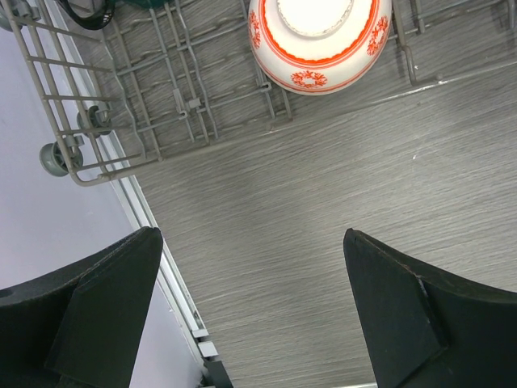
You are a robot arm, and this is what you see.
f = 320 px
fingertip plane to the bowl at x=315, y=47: 135 millimeters.
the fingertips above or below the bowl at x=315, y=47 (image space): Below.
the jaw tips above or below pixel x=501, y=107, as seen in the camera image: Below.
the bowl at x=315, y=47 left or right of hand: Right.
